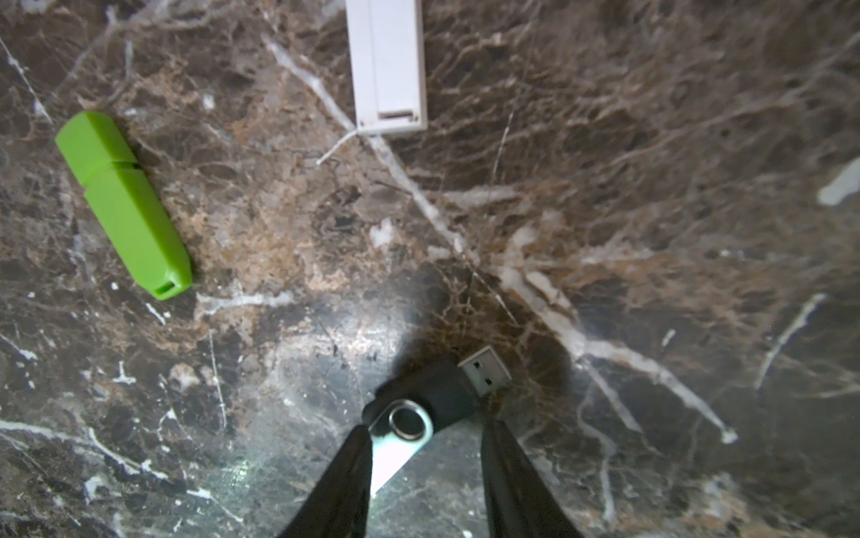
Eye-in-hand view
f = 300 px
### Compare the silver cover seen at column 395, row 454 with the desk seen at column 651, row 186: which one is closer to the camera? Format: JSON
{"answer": "desk"}

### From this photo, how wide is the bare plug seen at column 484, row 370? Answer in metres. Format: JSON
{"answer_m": 0.012}

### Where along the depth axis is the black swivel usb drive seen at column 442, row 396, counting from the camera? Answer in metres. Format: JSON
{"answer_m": 0.093}

